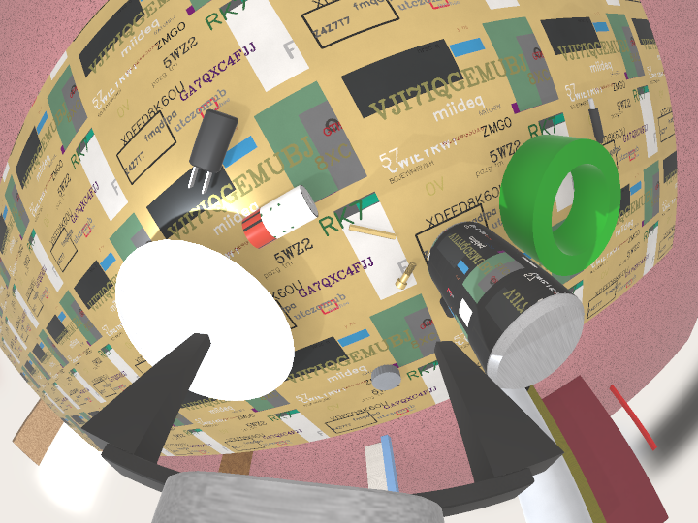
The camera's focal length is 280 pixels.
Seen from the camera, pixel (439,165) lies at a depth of 192 mm.
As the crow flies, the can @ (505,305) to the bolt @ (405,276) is 108 mm.
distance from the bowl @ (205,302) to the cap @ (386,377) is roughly 195 mm
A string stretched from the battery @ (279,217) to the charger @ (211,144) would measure 72 mm.
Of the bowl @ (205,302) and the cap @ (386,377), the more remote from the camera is the cap.
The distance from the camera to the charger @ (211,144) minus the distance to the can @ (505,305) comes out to 44 mm.
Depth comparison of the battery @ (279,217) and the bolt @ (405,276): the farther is the bolt.
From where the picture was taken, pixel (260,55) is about 151 mm away.
